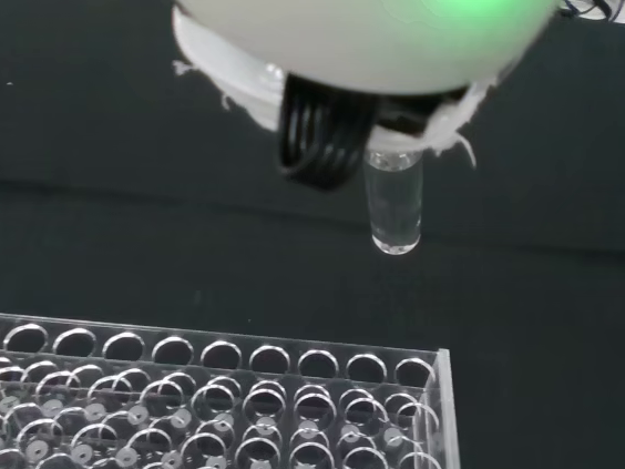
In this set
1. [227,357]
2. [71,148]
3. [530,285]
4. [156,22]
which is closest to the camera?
[227,357]

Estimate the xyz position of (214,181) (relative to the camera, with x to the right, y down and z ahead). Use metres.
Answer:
(-0.075, -0.041, 0.519)

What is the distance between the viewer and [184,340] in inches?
15.98

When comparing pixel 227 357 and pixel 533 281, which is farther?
pixel 533 281

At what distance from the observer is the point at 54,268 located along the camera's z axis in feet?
1.464

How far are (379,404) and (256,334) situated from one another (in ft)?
0.290

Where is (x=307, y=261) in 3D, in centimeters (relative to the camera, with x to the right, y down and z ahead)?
(-0.3, 1.9, 47.2)

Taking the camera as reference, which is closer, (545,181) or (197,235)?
(197,235)

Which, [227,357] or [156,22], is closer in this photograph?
[227,357]

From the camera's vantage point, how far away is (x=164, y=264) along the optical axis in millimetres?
458

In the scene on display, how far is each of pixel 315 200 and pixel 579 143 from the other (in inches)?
9.74

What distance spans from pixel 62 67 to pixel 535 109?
0.426 meters

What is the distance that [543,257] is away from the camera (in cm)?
49.6

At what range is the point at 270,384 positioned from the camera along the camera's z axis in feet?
1.300

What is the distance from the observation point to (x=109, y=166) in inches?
20.42

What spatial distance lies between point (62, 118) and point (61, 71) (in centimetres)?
6.7

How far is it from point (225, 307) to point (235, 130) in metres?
0.185

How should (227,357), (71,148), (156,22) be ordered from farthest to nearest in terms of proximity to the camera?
(156,22) → (71,148) → (227,357)

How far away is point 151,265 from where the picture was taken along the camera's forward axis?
1.497 ft

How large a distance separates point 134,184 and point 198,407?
0.197 metres

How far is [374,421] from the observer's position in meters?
0.386

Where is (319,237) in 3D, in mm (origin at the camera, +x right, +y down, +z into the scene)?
(5, 2, 489)

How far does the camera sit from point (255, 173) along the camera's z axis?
529mm
